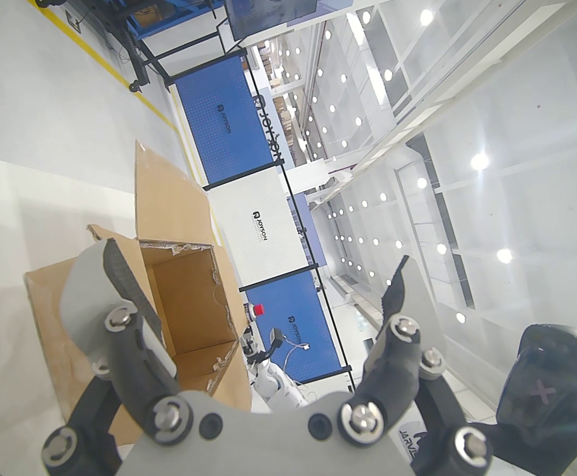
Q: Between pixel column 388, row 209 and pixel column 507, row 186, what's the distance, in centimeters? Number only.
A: 286.4
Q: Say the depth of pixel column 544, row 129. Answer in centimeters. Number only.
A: 336.7
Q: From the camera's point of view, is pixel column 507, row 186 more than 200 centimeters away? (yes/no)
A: yes
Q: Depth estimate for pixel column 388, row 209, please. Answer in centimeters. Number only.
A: 673.8
